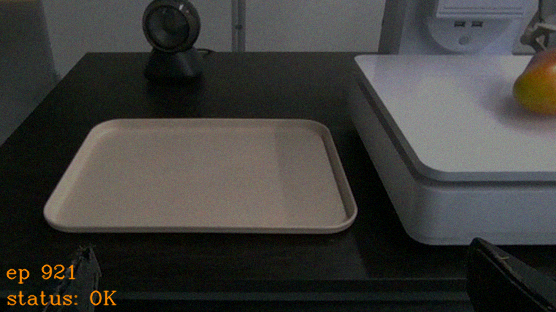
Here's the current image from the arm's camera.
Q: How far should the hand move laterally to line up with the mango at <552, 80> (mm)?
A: Roughly 275 mm right.
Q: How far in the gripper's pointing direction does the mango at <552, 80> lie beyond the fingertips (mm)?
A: Still 309 mm.
